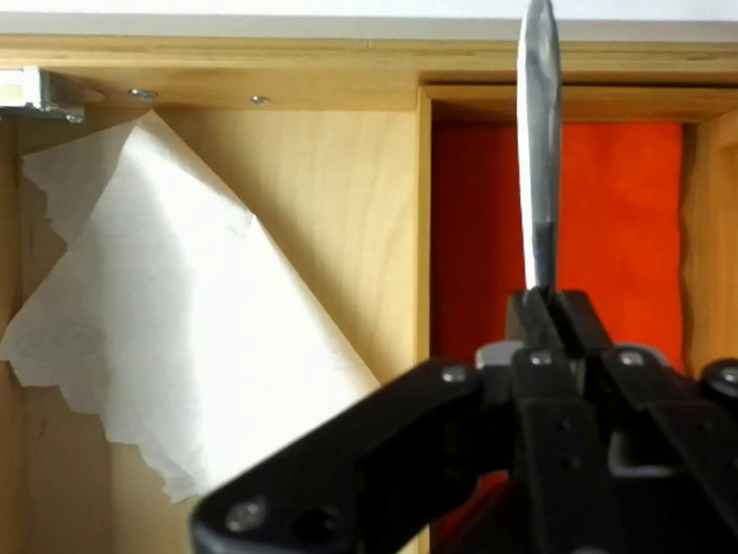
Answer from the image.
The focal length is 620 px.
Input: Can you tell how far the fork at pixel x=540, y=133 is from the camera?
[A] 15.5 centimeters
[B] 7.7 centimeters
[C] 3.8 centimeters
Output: A
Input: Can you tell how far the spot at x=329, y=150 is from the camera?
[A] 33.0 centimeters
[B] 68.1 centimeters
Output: A
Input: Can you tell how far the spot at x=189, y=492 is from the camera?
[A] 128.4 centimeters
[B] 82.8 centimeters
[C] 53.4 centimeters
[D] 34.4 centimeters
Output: D
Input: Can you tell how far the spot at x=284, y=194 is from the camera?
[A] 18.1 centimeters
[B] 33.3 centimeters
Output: B
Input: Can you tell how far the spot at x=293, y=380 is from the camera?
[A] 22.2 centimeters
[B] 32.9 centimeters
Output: B
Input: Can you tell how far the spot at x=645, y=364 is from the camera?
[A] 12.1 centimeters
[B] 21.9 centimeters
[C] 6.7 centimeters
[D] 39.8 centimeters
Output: A
